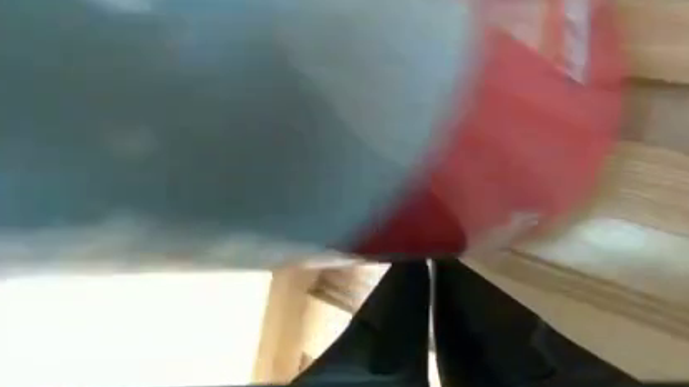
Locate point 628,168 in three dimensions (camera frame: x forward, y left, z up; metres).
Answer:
(0.098, -0.054, 0.005)

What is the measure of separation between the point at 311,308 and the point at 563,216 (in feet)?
0.23

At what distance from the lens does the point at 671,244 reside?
92 mm

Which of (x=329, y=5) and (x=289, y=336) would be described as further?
(x=289, y=336)

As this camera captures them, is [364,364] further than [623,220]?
No

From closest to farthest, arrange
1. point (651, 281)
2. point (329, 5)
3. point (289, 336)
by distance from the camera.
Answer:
point (329, 5)
point (651, 281)
point (289, 336)

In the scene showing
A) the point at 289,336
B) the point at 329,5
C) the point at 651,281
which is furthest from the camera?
the point at 289,336

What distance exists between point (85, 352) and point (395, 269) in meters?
0.17

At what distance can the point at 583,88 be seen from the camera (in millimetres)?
88

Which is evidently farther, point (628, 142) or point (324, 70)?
point (628, 142)

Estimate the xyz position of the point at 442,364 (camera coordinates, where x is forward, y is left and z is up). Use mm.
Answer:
(89, -17, -28)

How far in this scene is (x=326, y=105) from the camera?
6.2 cm

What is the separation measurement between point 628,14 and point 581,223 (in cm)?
4.2

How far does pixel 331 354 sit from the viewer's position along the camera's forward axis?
0.214 ft

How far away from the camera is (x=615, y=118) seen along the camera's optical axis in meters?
0.10

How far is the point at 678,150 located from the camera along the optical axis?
9.3 centimetres

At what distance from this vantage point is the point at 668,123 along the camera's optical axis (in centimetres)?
9.4

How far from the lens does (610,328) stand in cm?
9.7

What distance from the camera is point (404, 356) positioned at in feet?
0.21

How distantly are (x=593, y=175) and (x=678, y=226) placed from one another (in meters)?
0.02

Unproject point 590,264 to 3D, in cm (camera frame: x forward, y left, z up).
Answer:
(9.9, -4.7, -1.4)

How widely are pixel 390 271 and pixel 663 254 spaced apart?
49 millimetres
